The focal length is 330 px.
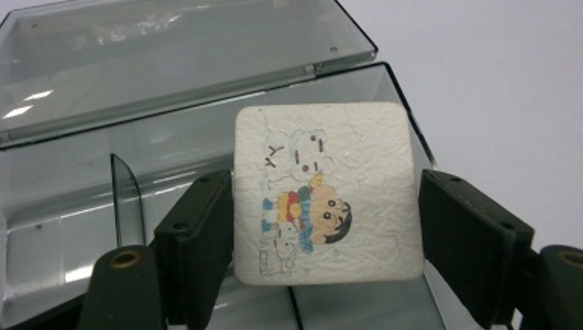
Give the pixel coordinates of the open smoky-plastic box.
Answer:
(403, 102)

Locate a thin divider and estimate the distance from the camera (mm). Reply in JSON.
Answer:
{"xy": [126, 196], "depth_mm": 143}

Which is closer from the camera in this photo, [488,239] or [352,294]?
[488,239]

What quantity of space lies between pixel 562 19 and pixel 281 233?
0.834ft

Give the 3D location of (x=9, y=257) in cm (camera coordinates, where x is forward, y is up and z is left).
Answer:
(14.8, -4.1, 12.6)

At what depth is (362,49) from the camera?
0.476 feet

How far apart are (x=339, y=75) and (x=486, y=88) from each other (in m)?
0.111

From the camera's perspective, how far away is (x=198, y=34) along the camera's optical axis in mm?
200

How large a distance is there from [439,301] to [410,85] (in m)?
0.118

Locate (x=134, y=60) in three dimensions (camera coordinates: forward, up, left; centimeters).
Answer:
(19.1, 6.0, 9.0)

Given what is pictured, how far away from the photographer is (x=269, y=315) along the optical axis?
140mm

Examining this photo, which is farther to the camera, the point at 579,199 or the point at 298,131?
the point at 579,199

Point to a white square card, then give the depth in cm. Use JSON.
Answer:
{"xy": [328, 193], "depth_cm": 9.1}

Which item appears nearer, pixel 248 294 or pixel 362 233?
pixel 362 233

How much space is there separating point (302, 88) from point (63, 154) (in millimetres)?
103

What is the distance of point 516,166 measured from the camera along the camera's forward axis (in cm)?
17.3

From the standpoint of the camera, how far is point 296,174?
93 mm

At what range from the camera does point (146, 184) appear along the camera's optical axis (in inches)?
6.35

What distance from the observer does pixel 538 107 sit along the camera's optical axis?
7.42 inches

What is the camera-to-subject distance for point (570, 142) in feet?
0.588
